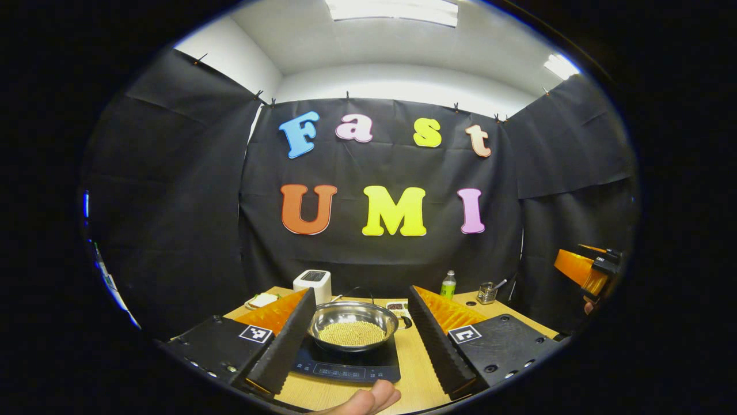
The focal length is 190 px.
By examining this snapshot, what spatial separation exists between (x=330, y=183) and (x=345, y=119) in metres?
0.477

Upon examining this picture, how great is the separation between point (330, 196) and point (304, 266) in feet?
1.419

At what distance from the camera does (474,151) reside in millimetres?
952

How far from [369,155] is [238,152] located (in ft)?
2.588

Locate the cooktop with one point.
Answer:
[345,363]

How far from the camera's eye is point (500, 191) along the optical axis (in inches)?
35.06

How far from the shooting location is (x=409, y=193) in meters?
0.956

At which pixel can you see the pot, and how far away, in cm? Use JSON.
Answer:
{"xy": [352, 326], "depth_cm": 47.2}

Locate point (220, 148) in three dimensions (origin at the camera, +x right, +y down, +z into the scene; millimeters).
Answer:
(-798, -378, 712)

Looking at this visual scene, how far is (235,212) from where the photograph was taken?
82.5 centimetres

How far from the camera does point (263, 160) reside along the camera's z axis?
3.102 ft

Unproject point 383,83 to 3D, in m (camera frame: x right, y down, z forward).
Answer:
(0.142, -1.212, 1.208)

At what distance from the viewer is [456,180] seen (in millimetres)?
942

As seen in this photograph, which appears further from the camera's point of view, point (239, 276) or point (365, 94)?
point (365, 94)

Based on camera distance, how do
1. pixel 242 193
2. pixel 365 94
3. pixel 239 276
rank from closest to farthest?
pixel 239 276
pixel 242 193
pixel 365 94

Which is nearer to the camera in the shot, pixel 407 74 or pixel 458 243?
pixel 458 243

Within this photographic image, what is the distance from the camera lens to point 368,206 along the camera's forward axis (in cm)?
94.8

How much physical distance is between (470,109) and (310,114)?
121.1 cm

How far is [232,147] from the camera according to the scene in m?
0.795
